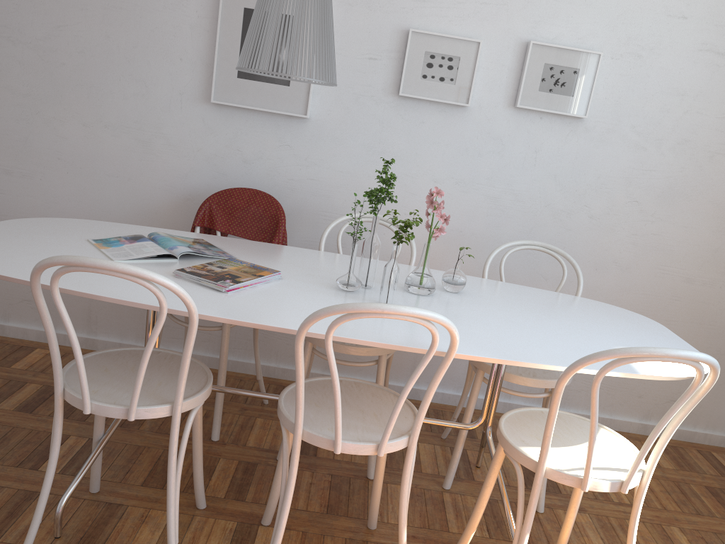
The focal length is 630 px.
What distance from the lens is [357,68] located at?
2.73 meters

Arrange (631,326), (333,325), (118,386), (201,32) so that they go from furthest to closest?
(201,32), (631,326), (118,386), (333,325)

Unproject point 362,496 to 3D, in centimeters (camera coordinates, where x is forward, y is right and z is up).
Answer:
(225, 0, -76)

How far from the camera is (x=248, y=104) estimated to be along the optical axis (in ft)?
8.98

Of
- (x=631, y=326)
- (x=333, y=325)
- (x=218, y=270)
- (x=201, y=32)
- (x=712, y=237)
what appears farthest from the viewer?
(x=712, y=237)

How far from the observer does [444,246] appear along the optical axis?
2.93 metres

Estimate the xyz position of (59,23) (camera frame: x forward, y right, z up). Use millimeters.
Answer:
(2712, -1307, 1122)

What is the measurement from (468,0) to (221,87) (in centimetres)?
112

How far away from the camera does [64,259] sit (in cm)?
136

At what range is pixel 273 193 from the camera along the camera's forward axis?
2881 mm

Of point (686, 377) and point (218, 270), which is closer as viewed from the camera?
point (686, 377)

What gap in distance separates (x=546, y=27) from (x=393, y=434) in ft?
6.34

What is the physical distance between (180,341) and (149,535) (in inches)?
51.3

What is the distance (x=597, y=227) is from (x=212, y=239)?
1.73 metres

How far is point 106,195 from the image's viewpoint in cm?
290

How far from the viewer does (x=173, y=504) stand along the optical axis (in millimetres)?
1655

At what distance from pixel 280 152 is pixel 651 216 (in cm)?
171

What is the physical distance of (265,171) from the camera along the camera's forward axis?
2.86m

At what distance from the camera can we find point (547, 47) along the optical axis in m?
2.65

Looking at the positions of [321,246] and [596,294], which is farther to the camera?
[596,294]

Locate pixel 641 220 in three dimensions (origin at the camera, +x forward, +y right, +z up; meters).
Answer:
(2.88, 1.28, 0.29)

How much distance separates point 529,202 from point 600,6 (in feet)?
2.82

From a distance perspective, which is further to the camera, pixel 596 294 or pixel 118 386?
pixel 596 294
